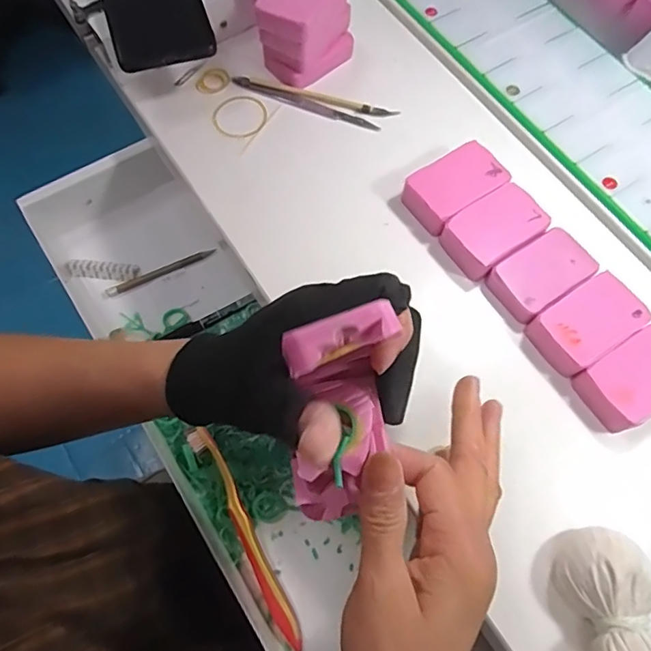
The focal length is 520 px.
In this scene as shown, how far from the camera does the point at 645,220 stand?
40.1 centimetres

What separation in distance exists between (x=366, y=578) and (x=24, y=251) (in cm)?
158.5

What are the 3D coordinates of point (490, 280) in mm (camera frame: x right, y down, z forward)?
(119, -33, 375)

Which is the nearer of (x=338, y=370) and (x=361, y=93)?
(x=338, y=370)

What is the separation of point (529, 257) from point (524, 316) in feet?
0.143

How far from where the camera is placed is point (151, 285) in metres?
0.502

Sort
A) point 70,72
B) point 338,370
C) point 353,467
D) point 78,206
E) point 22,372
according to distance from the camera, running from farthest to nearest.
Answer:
1. point 70,72
2. point 78,206
3. point 22,372
4. point 338,370
5. point 353,467

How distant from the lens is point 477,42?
1.552ft

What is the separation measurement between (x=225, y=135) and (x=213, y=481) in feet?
0.944

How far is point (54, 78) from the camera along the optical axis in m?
1.418

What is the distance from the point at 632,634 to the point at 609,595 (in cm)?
2.1

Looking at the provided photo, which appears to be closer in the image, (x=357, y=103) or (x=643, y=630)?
(x=643, y=630)

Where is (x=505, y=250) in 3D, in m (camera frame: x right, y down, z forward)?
(0.129, -0.054, 0.375)

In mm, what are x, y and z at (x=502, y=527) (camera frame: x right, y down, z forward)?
(111, 127, 328)

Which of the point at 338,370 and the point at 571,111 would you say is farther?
the point at 571,111

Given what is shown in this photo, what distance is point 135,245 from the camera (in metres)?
0.509

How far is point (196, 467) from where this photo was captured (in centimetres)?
43.3

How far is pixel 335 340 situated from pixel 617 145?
361 millimetres

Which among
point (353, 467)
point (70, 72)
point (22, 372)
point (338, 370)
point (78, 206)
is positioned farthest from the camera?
point (70, 72)

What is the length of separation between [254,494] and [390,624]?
241 millimetres

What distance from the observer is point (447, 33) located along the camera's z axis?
0.480 m

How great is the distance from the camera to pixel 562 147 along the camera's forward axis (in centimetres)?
42.8

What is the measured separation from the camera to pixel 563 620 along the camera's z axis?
30.1 centimetres
